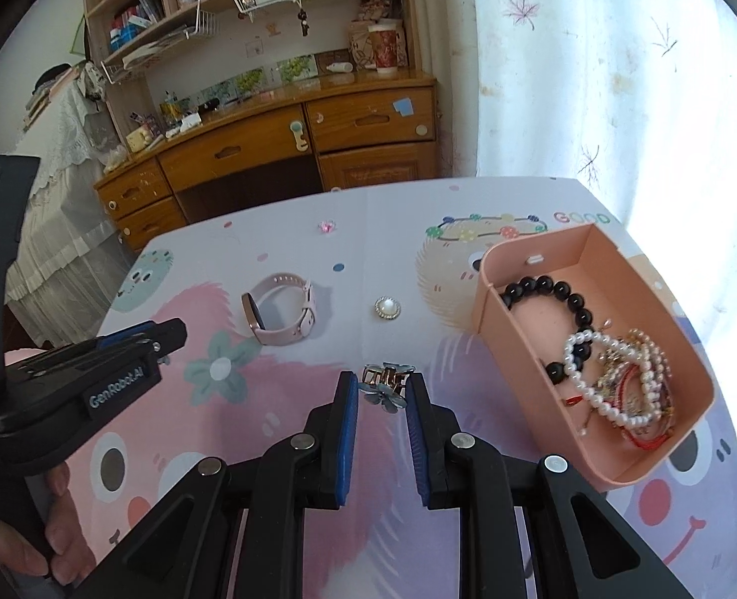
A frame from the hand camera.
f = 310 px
Along the camera's viewing axis, the spot at [369, 375] is 13cm out.
The depth at the spot at [160, 490] is 16cm.
Between the spot at [445, 47] and the spot at [414, 57], the one that lies farther from the camera is the spot at [414, 57].
